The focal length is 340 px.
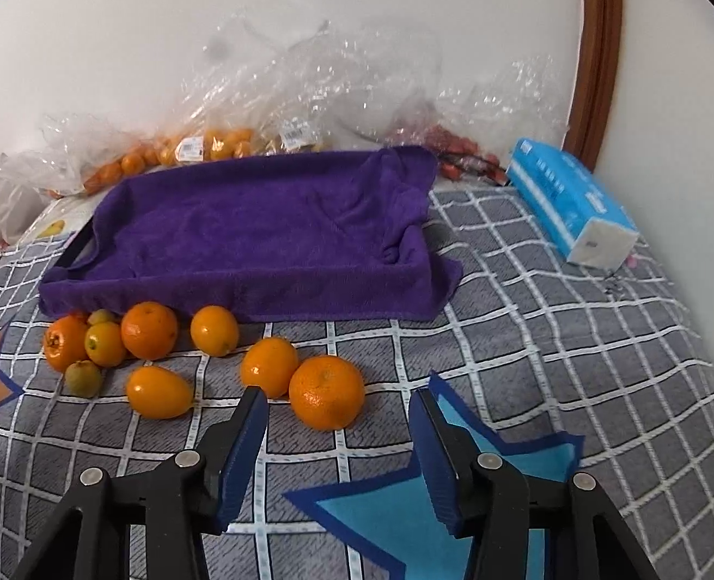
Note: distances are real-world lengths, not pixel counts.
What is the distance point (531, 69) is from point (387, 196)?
0.327m

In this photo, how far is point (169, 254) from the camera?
0.882 feet

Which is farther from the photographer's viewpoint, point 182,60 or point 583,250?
point 182,60

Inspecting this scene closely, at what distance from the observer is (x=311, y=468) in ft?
0.488

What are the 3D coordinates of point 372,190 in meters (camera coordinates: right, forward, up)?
(0.016, 0.323, 0.098)

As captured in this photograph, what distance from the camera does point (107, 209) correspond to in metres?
0.288

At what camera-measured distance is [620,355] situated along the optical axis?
0.194 meters

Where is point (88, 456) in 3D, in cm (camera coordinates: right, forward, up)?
(-16.0, 13.4, -9.8)

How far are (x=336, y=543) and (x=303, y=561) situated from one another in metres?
0.018

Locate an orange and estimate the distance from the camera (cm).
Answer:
(325, 392), 15.8 cm

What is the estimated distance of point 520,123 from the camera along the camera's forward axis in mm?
403

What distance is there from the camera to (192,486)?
0.206ft

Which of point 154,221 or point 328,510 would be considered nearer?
point 328,510

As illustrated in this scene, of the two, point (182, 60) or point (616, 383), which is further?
point (182, 60)

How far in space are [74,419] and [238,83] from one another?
45.0 centimetres

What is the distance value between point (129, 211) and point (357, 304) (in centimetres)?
29.9

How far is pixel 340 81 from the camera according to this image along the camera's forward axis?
0.348 meters

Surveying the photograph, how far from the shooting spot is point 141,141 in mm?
431
